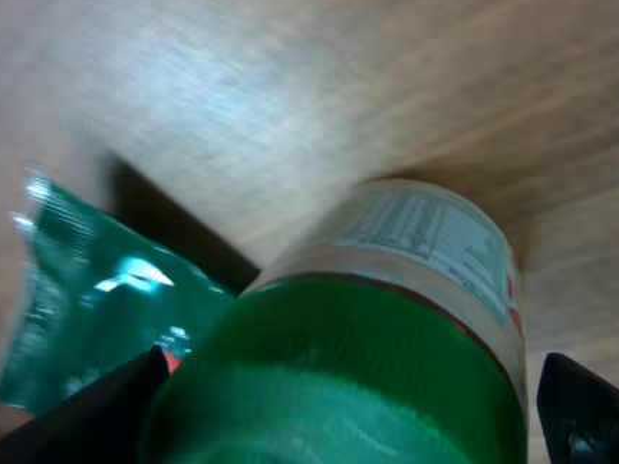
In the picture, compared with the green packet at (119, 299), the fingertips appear lower.
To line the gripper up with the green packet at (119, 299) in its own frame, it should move 88 millimeters to the left and 34 millimeters down.
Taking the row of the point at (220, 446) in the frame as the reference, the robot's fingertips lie above it.
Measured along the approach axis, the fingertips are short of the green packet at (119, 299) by 71 millimeters.
